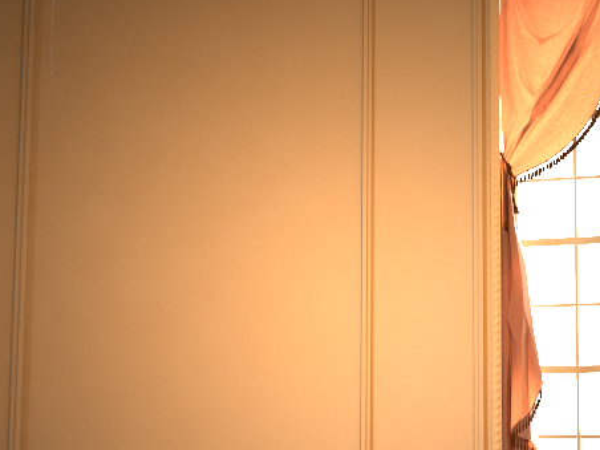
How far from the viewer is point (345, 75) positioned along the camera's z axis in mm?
5698

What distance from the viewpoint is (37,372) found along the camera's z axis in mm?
5060

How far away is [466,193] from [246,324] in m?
1.21

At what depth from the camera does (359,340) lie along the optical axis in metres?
5.44

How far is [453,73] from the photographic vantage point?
5689 millimetres

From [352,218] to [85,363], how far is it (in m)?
1.40

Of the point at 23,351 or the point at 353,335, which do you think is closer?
the point at 23,351

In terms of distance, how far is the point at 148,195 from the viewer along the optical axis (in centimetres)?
540

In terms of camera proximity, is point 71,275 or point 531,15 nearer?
point 71,275

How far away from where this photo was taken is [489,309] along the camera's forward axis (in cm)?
544

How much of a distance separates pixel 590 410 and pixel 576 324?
42cm

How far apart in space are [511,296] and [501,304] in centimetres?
11

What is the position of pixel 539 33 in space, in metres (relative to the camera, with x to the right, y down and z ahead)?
(1.14, -0.91, 5.65)

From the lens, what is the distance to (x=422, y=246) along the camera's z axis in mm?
5531

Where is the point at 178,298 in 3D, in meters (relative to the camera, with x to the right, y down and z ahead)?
(-0.55, 0.33, 5.35)

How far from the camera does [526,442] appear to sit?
5.24 m

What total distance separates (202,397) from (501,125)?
191cm

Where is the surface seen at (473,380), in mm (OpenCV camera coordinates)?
(802, 717, 5381)

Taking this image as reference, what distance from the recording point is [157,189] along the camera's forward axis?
5417 mm

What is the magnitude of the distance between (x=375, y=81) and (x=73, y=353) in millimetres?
1905
